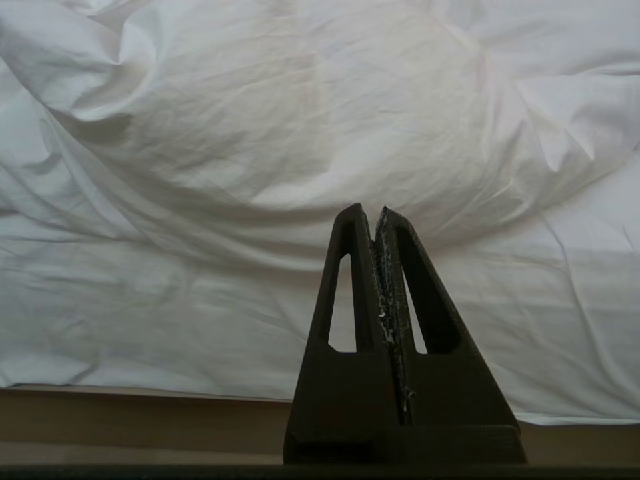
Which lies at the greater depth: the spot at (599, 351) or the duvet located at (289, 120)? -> spot at (599, 351)
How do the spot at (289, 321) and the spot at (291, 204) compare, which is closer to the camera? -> spot at (291, 204)
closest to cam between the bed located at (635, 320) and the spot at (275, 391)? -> bed located at (635, 320)
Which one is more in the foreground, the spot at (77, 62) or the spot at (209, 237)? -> spot at (77, 62)
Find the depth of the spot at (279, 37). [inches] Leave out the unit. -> 11.4
